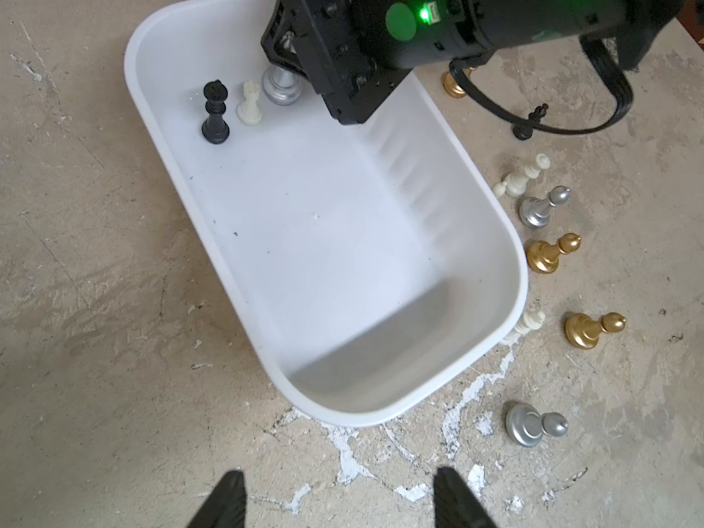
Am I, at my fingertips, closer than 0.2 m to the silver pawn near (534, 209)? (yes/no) No
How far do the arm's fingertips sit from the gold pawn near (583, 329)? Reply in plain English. The Euclidean distance from the gripper fingertips to the gold pawn near (583, 329) is 0.267 m.
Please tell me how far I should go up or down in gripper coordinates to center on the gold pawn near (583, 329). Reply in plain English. The up/down offset of the gold pawn near (583, 329) from the tool axis, in the end effector's frame, is 0.089 m down.
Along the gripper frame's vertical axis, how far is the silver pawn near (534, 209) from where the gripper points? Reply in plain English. The TCP, moving up or down in the end effector's frame to center on the silver pawn near (534, 209), needs to go 0.025 m down.
